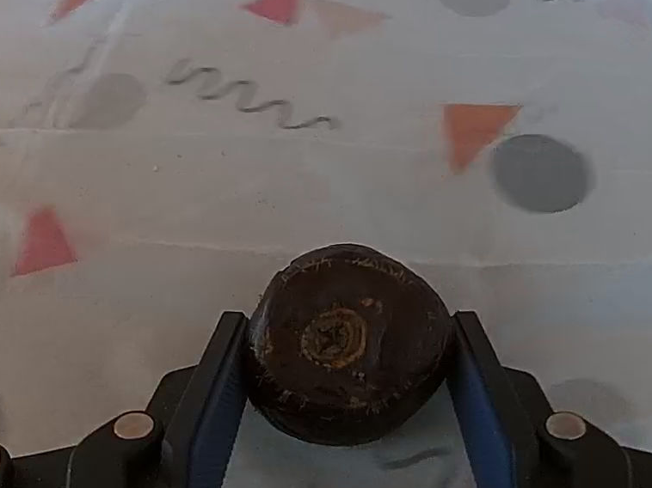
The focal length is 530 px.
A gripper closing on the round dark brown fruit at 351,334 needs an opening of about 39 mm.
